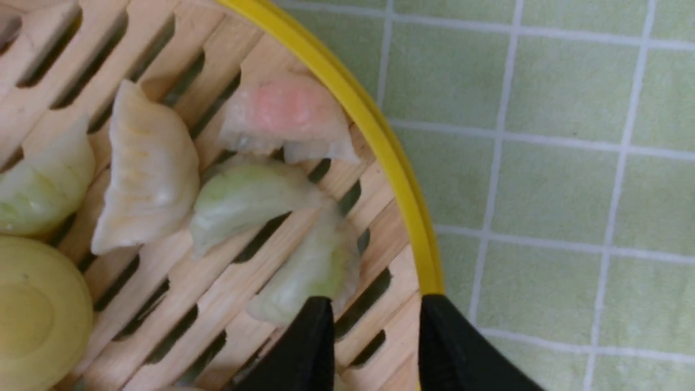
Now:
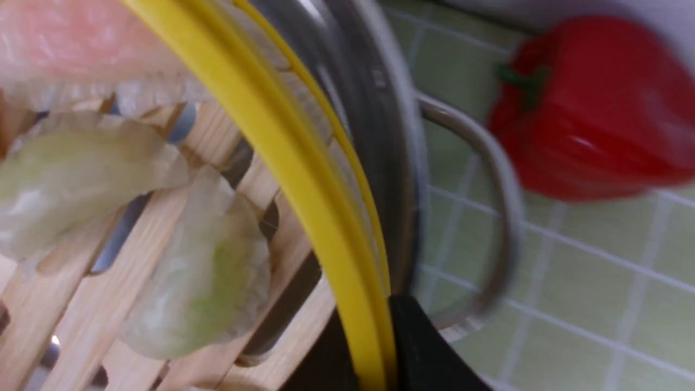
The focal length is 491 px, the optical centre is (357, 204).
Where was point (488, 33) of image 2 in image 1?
out of view
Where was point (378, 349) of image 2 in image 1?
moved
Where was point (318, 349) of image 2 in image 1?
on the gripper
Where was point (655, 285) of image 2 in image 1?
out of view
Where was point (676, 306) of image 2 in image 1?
out of view
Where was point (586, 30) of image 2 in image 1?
out of view
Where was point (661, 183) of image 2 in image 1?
out of view
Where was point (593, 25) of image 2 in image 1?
out of view
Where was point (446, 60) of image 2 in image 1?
out of view
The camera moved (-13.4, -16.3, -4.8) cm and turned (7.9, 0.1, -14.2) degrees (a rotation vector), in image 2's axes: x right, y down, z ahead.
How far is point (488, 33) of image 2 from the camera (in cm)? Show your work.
Same point in image 1: out of view, so can't triangulate
Estimated depth ~ 25.6 cm
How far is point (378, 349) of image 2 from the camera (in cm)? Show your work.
Same point in image 1: it moved, so can't triangulate
Estimated depth ~ 7.8 cm
